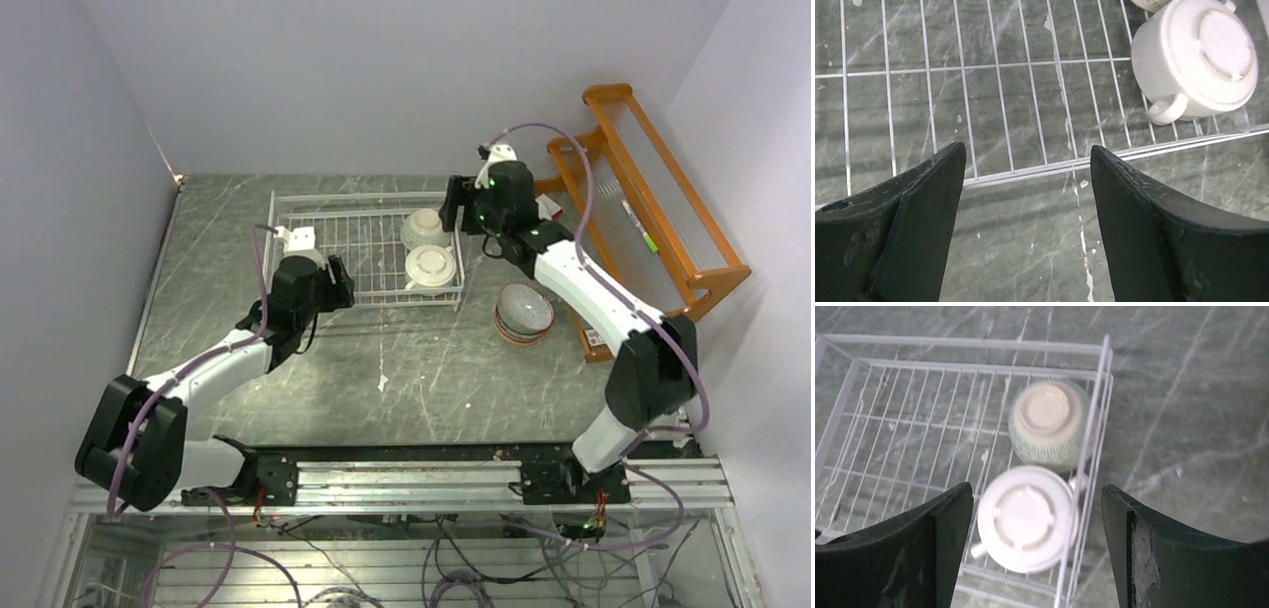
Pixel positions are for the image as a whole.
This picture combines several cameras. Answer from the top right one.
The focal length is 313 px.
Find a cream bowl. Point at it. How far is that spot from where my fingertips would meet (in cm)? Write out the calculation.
Where the fingertips would meet: pixel (1032, 152), depth ≈ 14.9 cm
Cream bowl: pixel (1193, 68), depth ≈ 23.9 cm
Ahead = object depth - fingertip depth = 23.9 - 14.9 = 9.0 cm
Right of the fingertips ≈ 12.5 cm
Down from the fingertips ≈ -5.4 cm
Total distance = sqrt(ahead^2 + right^2 + down^2) = sqrt(9.0^2 + 12.5^2 + (-5.4)^2) = 16.3 cm
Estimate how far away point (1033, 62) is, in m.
0.303
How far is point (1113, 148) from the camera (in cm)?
30.9
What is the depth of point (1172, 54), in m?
0.242
